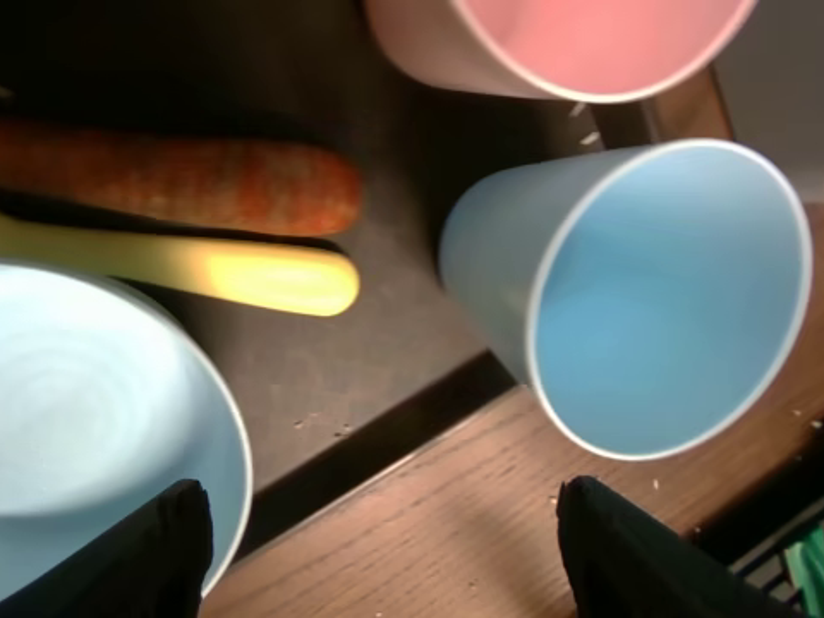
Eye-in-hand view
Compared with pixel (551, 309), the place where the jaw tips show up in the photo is lower.
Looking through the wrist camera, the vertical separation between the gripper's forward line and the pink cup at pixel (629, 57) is 6.9 cm up.
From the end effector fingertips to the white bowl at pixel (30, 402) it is 13.7 cm.
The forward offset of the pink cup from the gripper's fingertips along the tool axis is 5.8 cm.
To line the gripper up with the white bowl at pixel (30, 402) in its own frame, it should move 11.1 cm left and 3.2 cm down.
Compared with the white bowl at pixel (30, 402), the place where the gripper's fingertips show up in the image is lower.
